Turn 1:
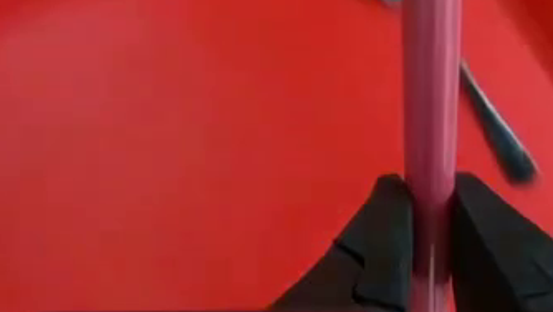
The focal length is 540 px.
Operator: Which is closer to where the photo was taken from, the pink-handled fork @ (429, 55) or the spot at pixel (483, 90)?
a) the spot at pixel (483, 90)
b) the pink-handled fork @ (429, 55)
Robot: b
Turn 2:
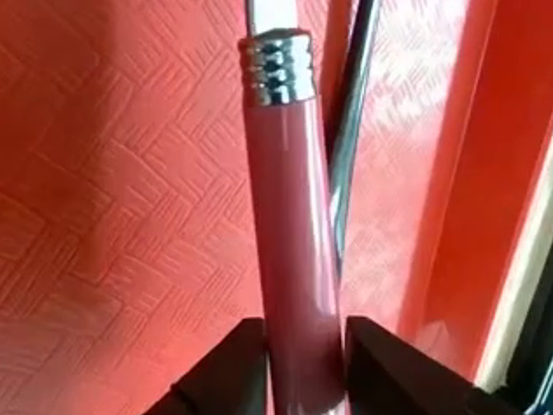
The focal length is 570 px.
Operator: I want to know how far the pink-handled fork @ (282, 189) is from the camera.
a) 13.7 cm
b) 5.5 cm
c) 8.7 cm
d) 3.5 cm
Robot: c
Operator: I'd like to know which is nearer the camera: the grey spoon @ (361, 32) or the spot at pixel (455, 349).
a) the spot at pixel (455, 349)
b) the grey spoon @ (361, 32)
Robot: b
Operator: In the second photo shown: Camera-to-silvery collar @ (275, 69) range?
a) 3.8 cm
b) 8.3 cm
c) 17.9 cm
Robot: b
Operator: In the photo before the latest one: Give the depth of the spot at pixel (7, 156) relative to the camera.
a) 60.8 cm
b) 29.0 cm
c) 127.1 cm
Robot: b
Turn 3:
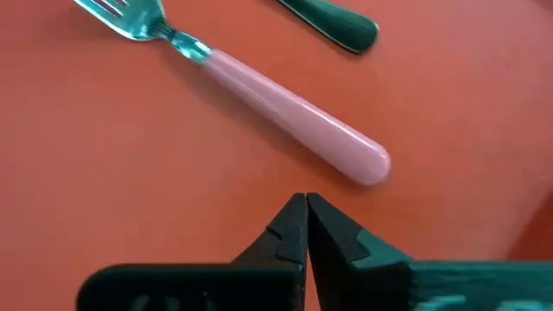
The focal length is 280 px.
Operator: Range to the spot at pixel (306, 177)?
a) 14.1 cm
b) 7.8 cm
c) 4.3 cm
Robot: a
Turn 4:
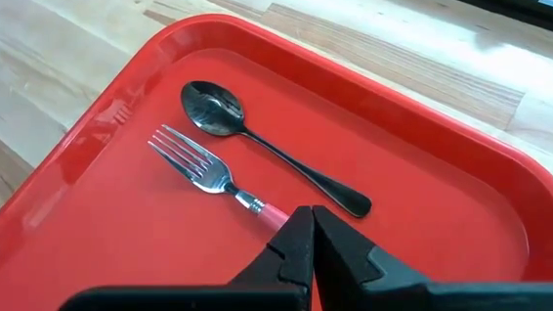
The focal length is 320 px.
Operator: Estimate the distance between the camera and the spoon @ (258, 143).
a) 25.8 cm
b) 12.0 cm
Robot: a
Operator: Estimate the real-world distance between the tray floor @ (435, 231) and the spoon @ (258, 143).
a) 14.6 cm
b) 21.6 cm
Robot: a
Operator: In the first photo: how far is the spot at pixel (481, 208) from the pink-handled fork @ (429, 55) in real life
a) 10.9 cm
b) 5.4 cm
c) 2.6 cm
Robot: c
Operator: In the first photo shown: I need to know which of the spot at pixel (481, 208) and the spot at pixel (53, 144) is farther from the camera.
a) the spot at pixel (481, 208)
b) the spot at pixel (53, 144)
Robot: b
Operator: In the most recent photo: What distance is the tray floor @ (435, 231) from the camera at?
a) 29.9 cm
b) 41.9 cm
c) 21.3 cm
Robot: c
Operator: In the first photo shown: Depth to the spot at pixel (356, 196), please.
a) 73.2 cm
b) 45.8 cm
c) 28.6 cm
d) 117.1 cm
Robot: c
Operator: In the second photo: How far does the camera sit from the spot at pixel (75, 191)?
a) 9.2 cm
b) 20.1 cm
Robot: a
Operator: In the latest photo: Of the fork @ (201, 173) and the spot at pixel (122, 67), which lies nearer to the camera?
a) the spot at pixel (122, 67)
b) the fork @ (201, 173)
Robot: b
